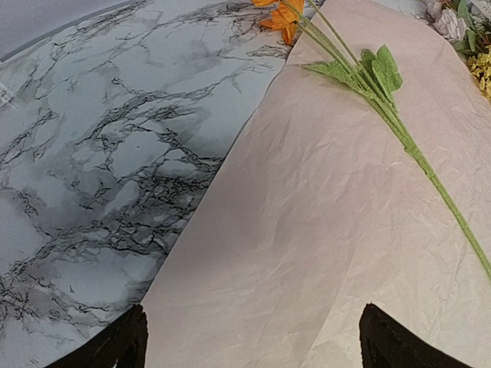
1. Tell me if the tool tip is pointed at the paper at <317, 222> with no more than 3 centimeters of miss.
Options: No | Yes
No
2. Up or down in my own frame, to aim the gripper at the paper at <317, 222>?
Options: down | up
down
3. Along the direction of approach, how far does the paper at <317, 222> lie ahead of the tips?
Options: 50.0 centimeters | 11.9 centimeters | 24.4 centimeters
11.9 centimeters
